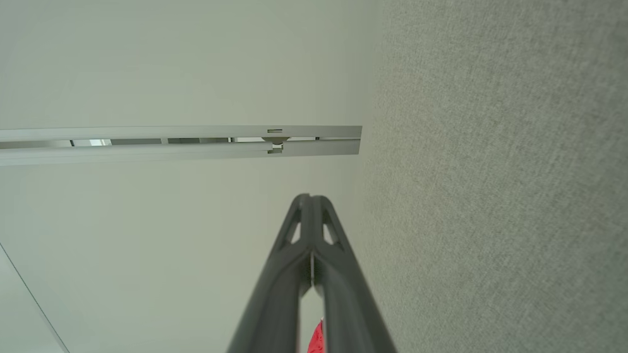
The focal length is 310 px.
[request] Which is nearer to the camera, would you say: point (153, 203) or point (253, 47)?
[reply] point (253, 47)
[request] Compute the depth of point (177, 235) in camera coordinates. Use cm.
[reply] 70.9
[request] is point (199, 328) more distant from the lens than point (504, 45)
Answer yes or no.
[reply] yes
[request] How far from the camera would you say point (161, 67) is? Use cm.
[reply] 53.9
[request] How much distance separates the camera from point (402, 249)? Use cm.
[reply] 29.9
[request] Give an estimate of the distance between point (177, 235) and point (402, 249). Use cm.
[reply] 57.6
